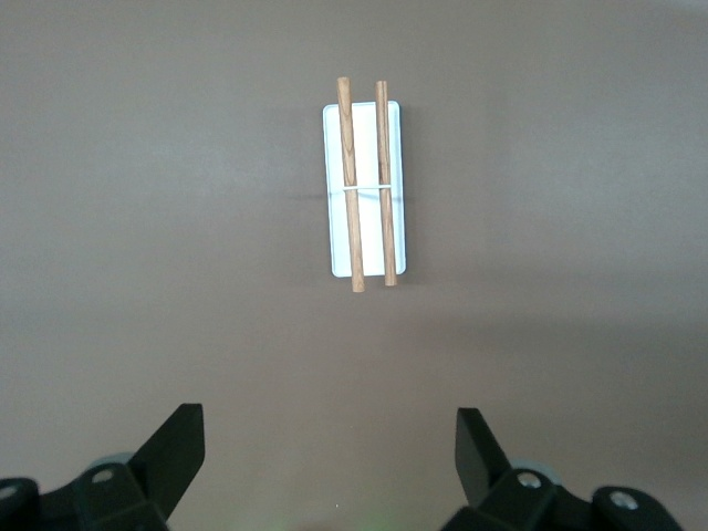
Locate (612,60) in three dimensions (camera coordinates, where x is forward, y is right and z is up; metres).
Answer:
(0.579, 0.347, 0.286)

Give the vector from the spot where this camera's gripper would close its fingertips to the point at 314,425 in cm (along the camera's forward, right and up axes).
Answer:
(49.6, -5.6, -17.7)

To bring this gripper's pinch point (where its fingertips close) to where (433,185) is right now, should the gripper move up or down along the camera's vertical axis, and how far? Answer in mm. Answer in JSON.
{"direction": "up", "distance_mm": 183}

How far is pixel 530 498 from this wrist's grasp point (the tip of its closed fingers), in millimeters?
84

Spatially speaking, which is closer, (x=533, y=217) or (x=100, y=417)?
(x=533, y=217)

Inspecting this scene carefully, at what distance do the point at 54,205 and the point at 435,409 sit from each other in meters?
0.642

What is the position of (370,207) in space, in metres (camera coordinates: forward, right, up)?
(0.571, 0.017, 0.084)

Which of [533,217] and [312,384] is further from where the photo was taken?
[312,384]

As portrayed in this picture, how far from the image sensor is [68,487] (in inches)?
4.14

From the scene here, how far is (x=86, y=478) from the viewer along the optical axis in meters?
0.103

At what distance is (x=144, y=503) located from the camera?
89mm

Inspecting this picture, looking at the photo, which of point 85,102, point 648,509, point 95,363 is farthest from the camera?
point 95,363

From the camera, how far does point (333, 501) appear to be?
678 mm

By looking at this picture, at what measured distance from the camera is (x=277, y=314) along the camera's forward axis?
63.9 cm

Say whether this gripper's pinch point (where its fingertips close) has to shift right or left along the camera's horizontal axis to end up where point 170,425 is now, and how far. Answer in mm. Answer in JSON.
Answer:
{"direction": "left", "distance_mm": 48}

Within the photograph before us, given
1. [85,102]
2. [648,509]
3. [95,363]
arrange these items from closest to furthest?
1. [648,509]
2. [85,102]
3. [95,363]

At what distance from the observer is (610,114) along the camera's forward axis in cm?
58.8

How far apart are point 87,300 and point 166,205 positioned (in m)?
0.192

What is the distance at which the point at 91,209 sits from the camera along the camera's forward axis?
2.045ft

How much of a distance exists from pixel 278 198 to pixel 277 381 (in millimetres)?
274

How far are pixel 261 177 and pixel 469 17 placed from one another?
0.359m

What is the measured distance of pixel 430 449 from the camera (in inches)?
26.02

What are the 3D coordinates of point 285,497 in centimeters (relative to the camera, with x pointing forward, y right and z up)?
(67.8, -11.4, -36.2)

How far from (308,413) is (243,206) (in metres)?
0.327

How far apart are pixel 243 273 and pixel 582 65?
55.6cm

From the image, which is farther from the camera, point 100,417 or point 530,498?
point 100,417

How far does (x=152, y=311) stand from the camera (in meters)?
0.642
